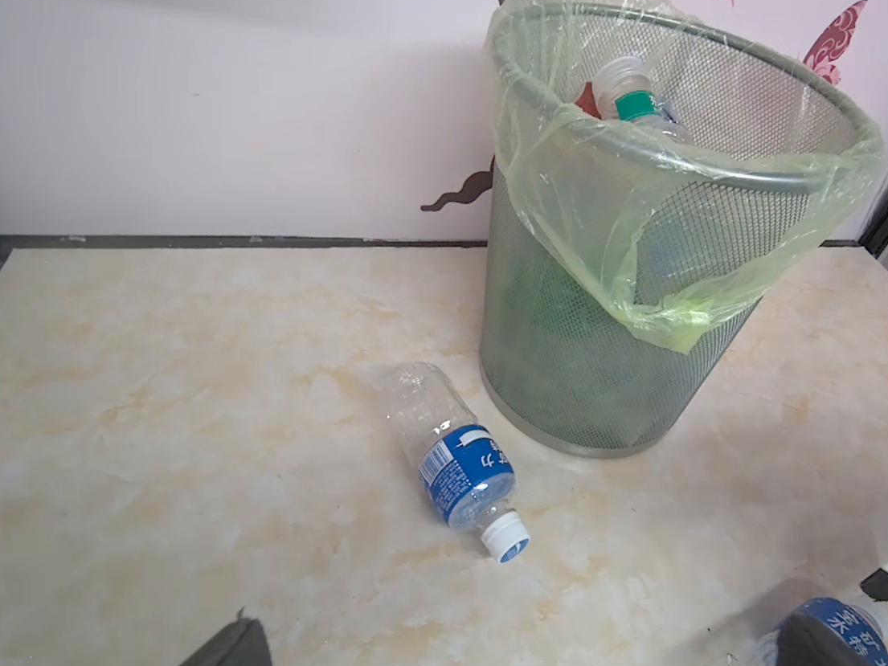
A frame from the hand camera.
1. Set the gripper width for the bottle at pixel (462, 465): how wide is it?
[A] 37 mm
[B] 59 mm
[B]
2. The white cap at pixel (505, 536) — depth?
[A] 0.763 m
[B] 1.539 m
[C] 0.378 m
[C]
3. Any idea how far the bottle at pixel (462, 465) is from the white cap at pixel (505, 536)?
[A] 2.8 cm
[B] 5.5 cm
[B]
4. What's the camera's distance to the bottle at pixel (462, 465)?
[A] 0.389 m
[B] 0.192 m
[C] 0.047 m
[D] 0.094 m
[A]
